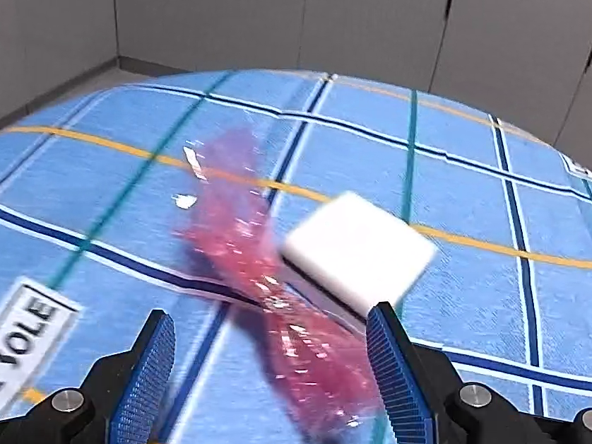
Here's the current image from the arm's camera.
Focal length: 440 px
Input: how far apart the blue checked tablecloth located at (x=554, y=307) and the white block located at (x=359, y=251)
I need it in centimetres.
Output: 12.3 cm
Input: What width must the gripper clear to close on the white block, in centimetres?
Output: 5.7 cm
